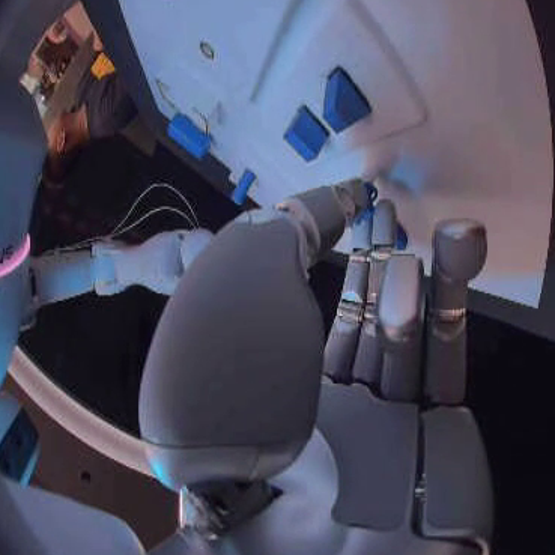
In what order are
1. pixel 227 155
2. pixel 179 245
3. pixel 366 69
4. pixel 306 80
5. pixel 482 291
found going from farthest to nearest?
pixel 179 245, pixel 227 155, pixel 482 291, pixel 306 80, pixel 366 69

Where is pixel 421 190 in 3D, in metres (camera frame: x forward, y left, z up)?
(0.102, -0.090, 0.044)

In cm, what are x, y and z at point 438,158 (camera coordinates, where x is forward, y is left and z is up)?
(7.6, -8.2, 5.0)

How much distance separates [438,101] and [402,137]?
29 millimetres

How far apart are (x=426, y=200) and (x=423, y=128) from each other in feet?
0.162

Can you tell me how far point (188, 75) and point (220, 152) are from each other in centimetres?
16.5

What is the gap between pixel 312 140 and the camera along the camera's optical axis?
0.351ft

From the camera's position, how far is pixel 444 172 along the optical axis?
80 millimetres

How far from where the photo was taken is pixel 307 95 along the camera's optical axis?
9.6 cm

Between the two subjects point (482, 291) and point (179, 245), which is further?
point (179, 245)

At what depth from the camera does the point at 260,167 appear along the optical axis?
9.64 inches

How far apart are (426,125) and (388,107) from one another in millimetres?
20

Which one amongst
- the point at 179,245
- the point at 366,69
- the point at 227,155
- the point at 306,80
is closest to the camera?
the point at 366,69

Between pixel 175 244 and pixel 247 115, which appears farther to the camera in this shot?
pixel 175 244

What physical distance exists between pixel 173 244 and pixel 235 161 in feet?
0.686

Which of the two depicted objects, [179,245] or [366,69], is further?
[179,245]

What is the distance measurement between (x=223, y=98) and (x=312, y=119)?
0.102 metres

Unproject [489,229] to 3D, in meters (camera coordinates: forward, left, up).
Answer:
(0.081, -0.132, 0.023)

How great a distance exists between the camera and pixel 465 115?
0.049 m

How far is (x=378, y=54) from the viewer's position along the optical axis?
54 millimetres

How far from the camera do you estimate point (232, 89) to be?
5.12 inches

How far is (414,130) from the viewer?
74mm

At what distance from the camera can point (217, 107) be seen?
6.66 inches
